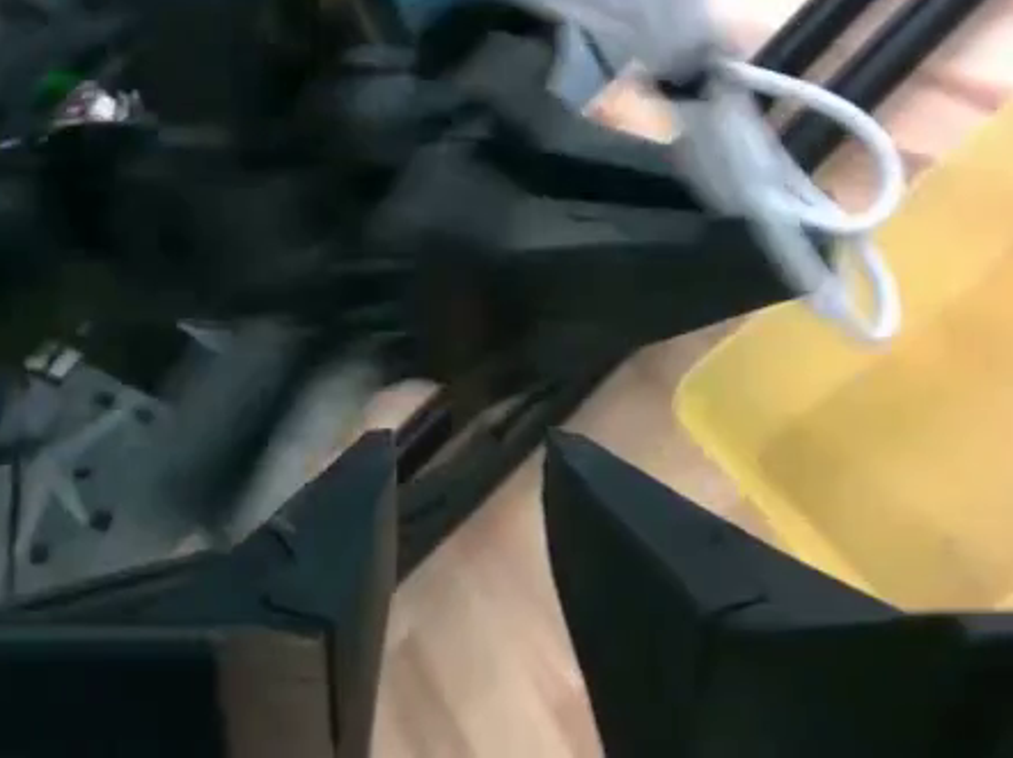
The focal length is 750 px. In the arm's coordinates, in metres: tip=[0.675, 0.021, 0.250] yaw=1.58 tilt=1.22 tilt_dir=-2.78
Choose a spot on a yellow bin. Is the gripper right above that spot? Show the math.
Yellow bin: pixel (966, 413)
Going straight down, the gripper lands: below the image
Error right in the image: about 0.054 m
Error up in the image: about 0.119 m
Image right, in the arm's axes = (cos(yaw), sin(yaw)) = (cos(1.58), sin(1.58)) = (-0.009, 1.000)
Image up, in the arm's axes = (-sin(yaw), cos(yaw)) = (-1.000, -0.009)
Move = error right * image right + error up * image up = 0.054 * (-0.009, 1.000) + 0.119 * (-1.000, -0.009) = (-0.119, 0.053) m
Target = tip + move = (0.675, 0.021) + (-0.119, 0.053) = (0.556, 0.074) m
Length of the move = sqrt((-0.119)^2 + 0.053^2) = 0.130 m
Lined up (within 0.02 m)? 0.130 >= 0.02, so no
